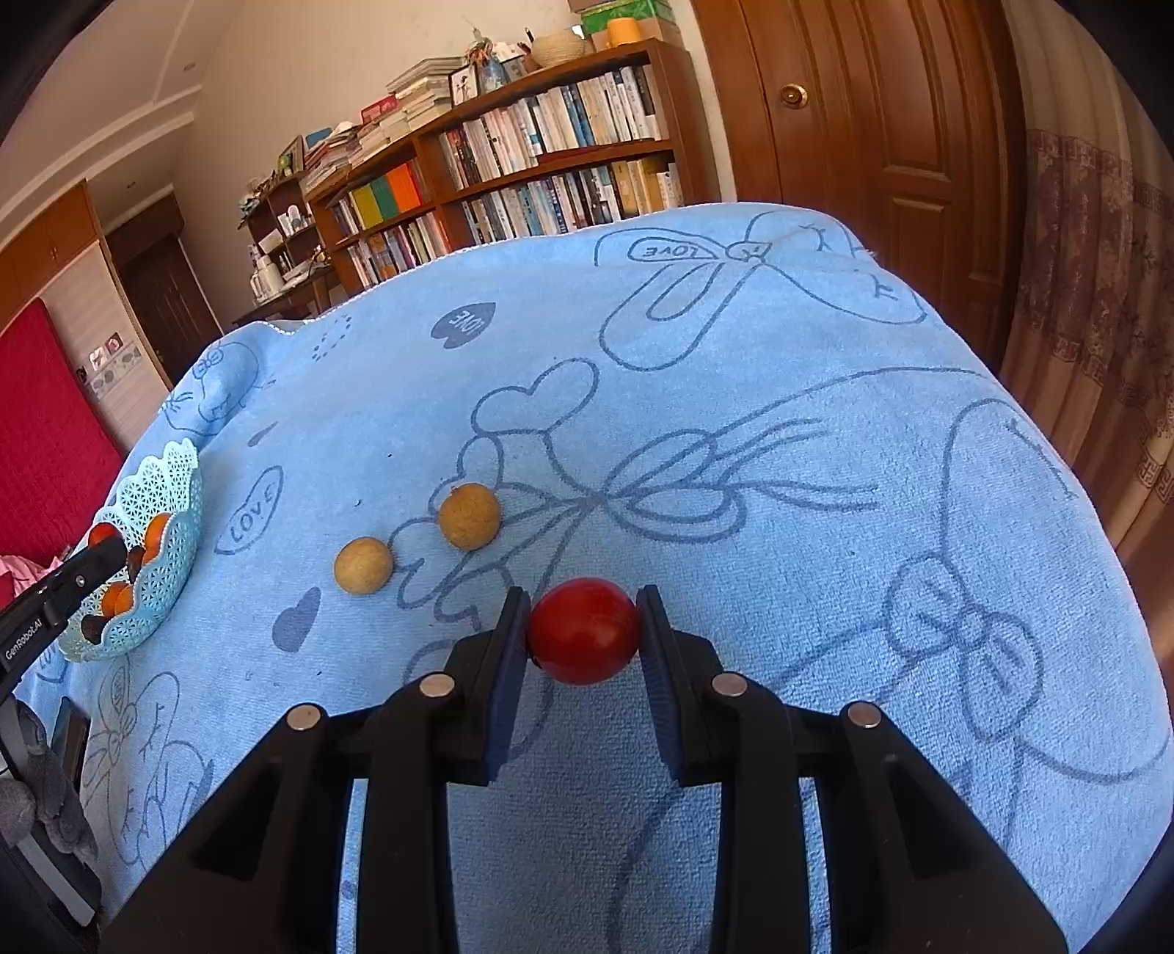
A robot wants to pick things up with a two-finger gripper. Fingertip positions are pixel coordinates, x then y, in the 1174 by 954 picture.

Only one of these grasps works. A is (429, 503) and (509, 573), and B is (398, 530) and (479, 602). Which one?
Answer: A

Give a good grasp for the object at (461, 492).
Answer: [[429, 557], [522, 493]]

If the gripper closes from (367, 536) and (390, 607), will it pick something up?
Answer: Yes

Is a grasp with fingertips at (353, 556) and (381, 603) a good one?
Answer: Yes

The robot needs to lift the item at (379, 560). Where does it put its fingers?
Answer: [[324, 612], [419, 537]]

